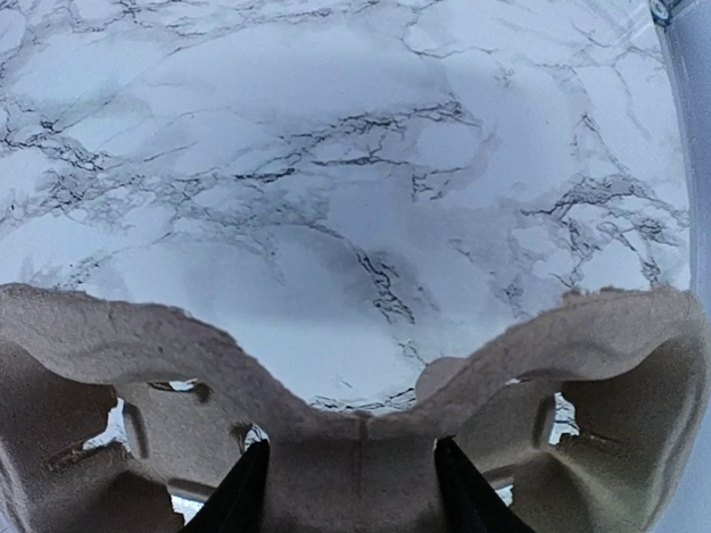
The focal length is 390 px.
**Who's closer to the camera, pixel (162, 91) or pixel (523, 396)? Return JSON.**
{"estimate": "pixel (523, 396)"}

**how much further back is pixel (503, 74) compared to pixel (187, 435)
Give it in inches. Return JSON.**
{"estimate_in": 4.4}

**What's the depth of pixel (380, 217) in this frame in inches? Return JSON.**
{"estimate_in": 7.6}

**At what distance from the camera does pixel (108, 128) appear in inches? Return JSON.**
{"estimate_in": 7.4}

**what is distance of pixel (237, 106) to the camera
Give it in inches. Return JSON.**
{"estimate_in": 7.5}

